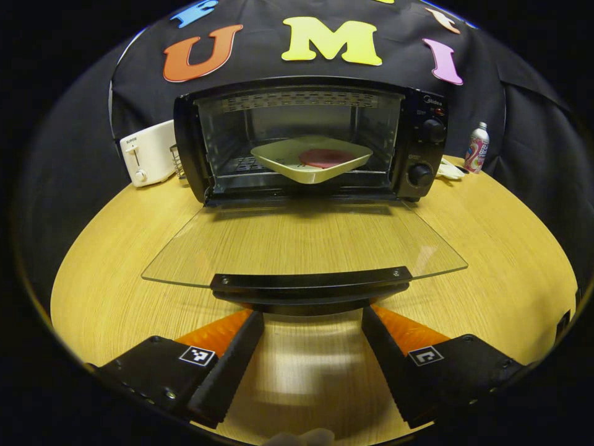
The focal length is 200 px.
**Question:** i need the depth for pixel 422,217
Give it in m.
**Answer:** 0.227 metres.

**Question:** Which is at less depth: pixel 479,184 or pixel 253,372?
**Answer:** Pixel 253,372.

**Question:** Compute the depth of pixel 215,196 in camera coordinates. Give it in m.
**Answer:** 0.245 metres.

